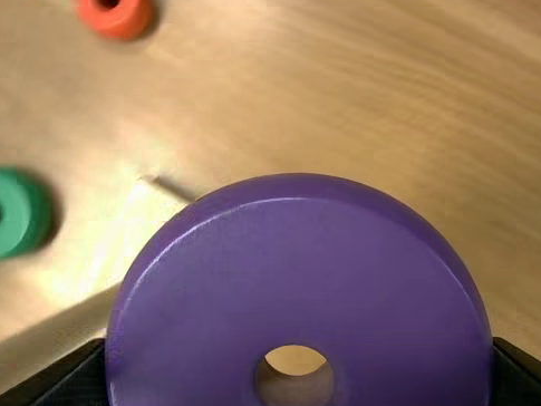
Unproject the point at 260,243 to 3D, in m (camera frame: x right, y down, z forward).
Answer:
(-0.002, 0.007, 0.075)

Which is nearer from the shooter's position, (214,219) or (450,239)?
(214,219)

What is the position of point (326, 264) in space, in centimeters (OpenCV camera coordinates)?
(1.0, 1.1, 7.4)

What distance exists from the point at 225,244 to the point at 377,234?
0.026 m

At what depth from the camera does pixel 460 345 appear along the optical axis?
0.250 feet

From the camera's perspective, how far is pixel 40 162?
286mm

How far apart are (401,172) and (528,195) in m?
0.079

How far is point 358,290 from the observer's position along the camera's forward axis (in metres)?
0.075

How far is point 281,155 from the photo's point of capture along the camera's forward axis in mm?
270

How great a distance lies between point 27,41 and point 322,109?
19.4cm

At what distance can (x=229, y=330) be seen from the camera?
0.078 m

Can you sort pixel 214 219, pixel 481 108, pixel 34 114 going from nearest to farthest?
pixel 214 219, pixel 481 108, pixel 34 114

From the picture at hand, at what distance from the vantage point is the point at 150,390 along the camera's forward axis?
0.267ft

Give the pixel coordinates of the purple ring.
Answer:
(297,225)

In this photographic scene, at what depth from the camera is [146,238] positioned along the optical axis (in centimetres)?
26.6

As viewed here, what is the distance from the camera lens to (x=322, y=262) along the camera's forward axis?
7.4cm

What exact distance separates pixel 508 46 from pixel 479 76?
0.025 meters

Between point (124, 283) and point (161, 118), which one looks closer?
point (124, 283)
